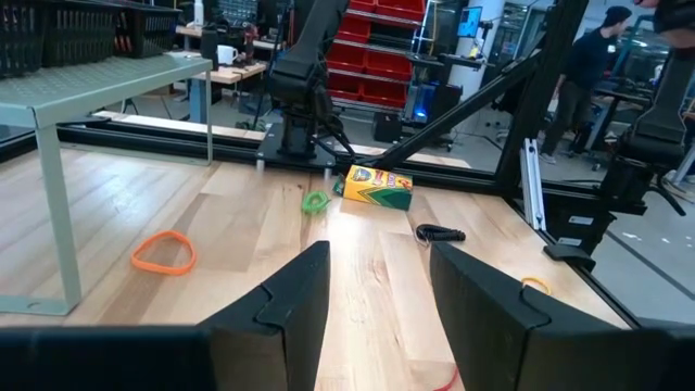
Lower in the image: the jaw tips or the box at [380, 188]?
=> The jaw tips
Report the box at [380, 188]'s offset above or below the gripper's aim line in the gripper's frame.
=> Down 10.1 cm
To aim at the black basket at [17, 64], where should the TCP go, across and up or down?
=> Left 24.3 cm, up 6.0 cm
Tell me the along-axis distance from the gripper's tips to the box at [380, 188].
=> 37.8 cm
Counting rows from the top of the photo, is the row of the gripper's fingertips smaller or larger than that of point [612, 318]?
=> Smaller
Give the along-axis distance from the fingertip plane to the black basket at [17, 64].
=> 16.3 cm
